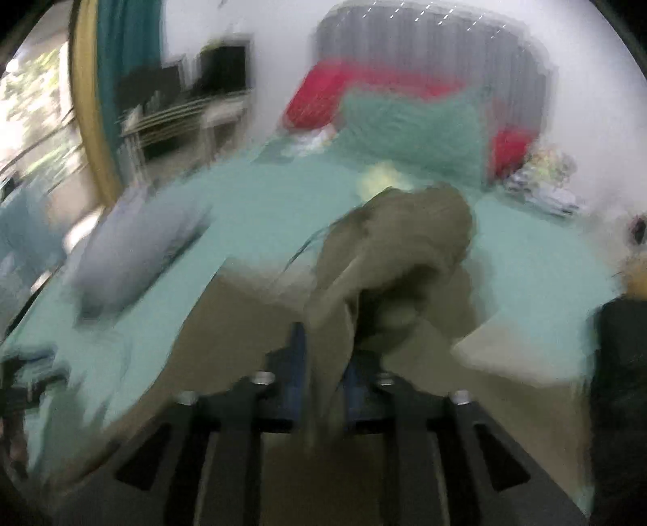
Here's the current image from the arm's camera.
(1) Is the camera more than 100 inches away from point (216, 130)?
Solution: no
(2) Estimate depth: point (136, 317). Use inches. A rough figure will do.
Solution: 13
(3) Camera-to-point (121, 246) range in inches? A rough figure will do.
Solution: 12
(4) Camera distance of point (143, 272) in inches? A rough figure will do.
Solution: 12
